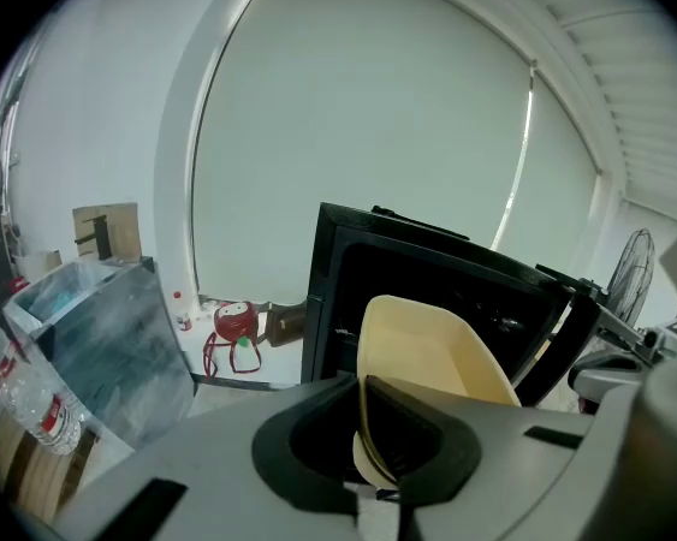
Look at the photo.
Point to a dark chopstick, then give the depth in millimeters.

dark chopstick not visible

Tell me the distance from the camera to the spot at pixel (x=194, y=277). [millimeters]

861 mm

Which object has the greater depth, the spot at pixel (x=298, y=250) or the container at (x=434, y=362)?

the spot at pixel (x=298, y=250)

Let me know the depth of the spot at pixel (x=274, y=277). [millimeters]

916 mm

